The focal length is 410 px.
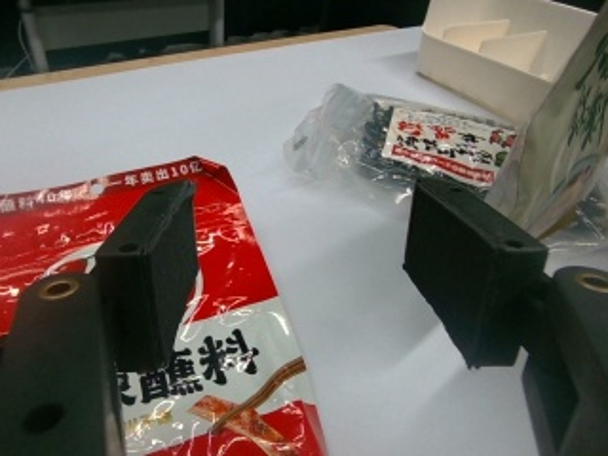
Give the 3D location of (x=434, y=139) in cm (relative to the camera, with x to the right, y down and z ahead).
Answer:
(10.8, -7.4, 35.0)

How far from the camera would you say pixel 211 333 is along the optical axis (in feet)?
0.655

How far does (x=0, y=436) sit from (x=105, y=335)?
0.020 metres

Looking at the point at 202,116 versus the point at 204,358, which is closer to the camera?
the point at 204,358

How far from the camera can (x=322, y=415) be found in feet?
0.605

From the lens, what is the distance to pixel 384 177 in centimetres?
31.3

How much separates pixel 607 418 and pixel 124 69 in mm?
508

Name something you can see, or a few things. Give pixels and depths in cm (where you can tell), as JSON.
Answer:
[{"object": "red packet", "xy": [67, 236], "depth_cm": 21.8}, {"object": "clear bag", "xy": [430, 143]}]

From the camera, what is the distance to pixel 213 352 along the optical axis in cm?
19.2

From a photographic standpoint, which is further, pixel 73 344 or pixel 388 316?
pixel 388 316

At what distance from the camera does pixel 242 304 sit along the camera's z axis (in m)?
0.213

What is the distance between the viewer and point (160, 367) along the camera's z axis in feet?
0.267

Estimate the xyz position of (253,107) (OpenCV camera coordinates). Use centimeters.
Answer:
(-5.0, -11.9, 40.4)

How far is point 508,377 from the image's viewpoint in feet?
0.708

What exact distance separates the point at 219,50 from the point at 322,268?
40.7cm

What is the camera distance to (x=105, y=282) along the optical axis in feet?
0.247

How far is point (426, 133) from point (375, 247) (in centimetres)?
13.7

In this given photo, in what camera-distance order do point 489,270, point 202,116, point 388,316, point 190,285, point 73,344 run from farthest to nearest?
1. point 202,116
2. point 388,316
3. point 190,285
4. point 489,270
5. point 73,344
